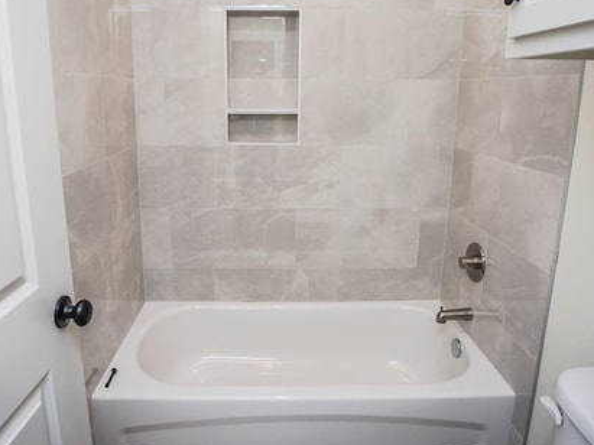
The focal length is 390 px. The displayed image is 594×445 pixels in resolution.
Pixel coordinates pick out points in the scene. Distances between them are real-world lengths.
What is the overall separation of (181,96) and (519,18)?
1.41 m

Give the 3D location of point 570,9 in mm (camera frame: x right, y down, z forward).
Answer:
(455, -360, 661)

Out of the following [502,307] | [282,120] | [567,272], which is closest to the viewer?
[567,272]

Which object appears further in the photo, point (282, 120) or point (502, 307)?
point (282, 120)

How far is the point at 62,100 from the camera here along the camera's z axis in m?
1.07

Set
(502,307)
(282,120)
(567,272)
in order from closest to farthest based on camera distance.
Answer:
1. (567,272)
2. (502,307)
3. (282,120)

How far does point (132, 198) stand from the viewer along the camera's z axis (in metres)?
1.76

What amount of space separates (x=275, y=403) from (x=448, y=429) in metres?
0.67

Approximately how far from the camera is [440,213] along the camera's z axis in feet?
6.64

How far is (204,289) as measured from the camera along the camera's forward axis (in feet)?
6.74

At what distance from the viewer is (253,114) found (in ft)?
6.27

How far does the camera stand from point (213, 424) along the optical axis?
146 centimetres

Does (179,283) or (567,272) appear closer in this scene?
(567,272)

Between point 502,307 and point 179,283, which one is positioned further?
point 179,283

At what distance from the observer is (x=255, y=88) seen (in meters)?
1.87

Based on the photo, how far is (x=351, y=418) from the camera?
1.50 m

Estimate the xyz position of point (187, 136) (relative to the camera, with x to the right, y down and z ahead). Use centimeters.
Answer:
(-54, -42, 183)

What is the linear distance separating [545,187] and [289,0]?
128 centimetres

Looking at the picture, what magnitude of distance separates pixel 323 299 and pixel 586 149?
134cm

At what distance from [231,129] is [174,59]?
1.38 ft

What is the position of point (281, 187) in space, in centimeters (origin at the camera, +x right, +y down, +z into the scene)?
(-9, -18, 194)

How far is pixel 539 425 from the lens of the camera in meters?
1.42

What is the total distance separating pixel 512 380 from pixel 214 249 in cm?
137
